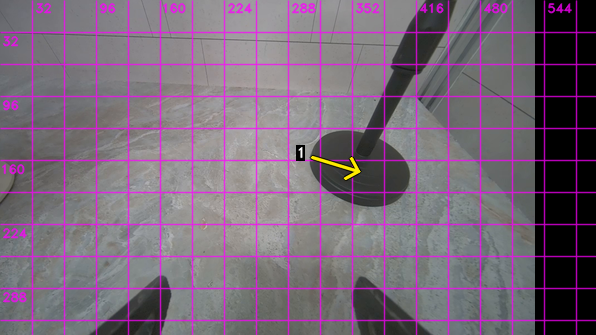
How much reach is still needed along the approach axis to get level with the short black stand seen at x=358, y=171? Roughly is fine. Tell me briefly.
That'd be 5 inches.
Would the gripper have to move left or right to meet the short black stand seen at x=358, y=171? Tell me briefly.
For the short black stand seen at x=358, y=171, it's right.
